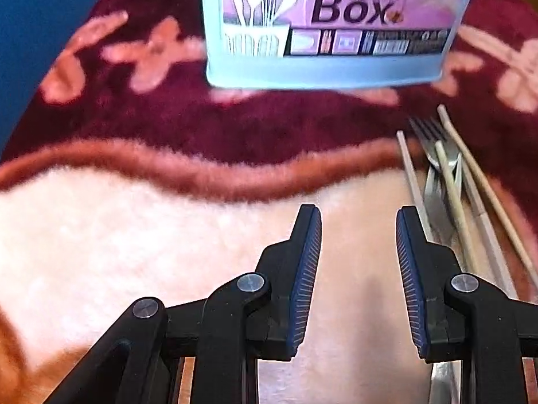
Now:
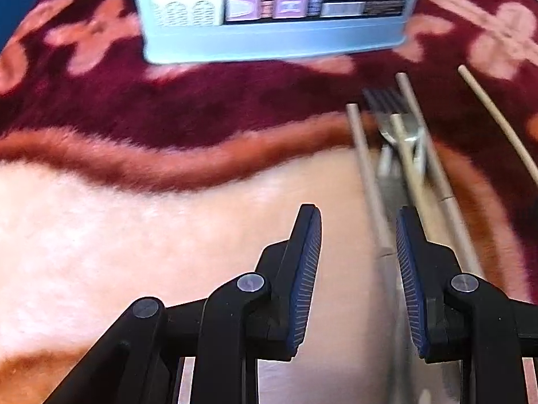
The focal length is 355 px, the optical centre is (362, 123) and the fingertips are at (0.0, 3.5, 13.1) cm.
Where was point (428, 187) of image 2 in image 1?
[466, 204]
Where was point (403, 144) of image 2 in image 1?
[445, 168]
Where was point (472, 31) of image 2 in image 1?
[500, 67]
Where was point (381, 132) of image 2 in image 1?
[426, 156]
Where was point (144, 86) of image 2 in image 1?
[211, 107]
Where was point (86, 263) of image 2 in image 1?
[161, 263]
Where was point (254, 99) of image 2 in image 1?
[313, 124]
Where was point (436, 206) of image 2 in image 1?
[472, 221]
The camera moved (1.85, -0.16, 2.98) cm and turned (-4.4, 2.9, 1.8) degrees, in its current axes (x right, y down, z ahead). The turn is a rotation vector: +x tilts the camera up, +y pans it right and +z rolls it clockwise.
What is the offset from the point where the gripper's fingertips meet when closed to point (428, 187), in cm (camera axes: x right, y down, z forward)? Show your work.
Same point in image 1: (466, 204)
Lens distortion: too large to triangulate
Depth: about 17.7 cm
Right of the camera: about 3.4 cm
Down from the camera: about 3.3 cm
From the fingertips = (right, down, depth) - fingertips = (3.4, 3.3, 17.7) - (0.0, 3.5, 13.1) = (3.4, -0.2, 4.6) cm
Would the fingertips close on that exact spot? no
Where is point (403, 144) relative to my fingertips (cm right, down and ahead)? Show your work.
Same point in image 1: (445, 168)
Lens distortion: too large to triangulate
Depth: about 17.7 cm
Right of the camera = (x - centre x) * depth / focal length = (403 - 362) * 17.7 / 355 = 2.0 cm
Down from the camera = (y - centre y) * depth / focal length = (144 - 123) * 17.7 / 355 = 1.0 cm
From the fingertips = (right, down, depth) - fingertips = (2.0, 1.0, 17.7) - (0.0, 3.5, 13.1) = (2.0, -2.5, 4.6) cm
Would the fingertips close on that exact spot? no
